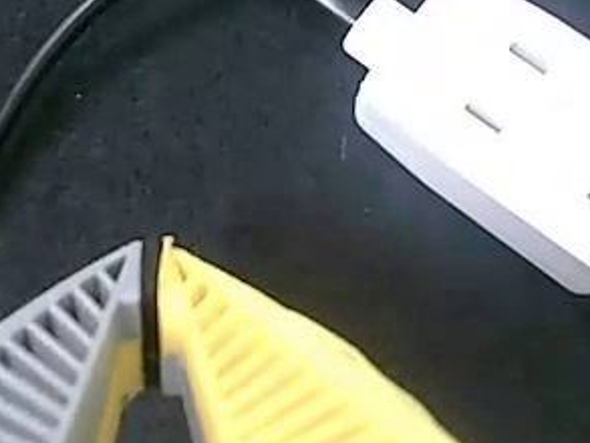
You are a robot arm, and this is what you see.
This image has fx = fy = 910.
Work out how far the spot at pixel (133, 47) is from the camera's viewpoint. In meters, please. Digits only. 0.160
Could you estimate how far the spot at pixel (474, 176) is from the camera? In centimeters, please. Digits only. 14.1
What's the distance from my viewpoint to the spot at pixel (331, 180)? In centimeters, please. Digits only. 15.8
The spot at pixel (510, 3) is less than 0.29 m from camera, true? yes
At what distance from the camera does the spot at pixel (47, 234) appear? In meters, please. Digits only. 0.154
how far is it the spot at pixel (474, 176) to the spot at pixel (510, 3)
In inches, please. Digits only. 1.1
